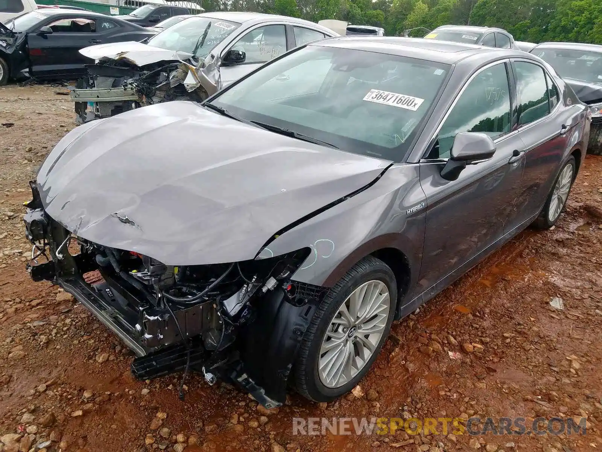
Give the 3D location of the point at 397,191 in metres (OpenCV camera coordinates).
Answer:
(0.50, -0.18, 2.40)

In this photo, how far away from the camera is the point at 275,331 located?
211 cm

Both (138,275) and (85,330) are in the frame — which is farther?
(85,330)

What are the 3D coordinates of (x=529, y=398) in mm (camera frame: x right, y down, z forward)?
(1304, 985, 2635)

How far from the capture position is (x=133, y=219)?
6.67 feet

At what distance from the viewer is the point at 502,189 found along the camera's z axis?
3217 millimetres

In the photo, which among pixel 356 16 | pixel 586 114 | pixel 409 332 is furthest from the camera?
pixel 356 16

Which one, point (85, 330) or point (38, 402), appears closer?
point (38, 402)

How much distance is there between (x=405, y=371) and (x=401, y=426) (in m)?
0.42

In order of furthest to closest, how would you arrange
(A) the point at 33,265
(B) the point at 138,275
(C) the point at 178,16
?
(C) the point at 178,16 → (A) the point at 33,265 → (B) the point at 138,275

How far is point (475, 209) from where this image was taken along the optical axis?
2.99 meters

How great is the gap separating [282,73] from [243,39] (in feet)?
10.9

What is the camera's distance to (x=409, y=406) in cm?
253

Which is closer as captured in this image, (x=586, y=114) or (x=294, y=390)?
(x=294, y=390)

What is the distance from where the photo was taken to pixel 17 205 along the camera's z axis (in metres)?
4.44

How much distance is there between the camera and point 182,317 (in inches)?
76.5

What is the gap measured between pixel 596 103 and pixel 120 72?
7.15 meters

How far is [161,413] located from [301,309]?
0.93 meters

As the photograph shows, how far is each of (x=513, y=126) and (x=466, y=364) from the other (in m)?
1.72

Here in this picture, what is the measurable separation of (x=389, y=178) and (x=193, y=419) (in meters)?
1.58

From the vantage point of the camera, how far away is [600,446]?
2377 mm

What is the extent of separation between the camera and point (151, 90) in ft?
20.4

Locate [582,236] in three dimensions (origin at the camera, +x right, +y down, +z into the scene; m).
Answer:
(2.91, 0.11, 4.76)
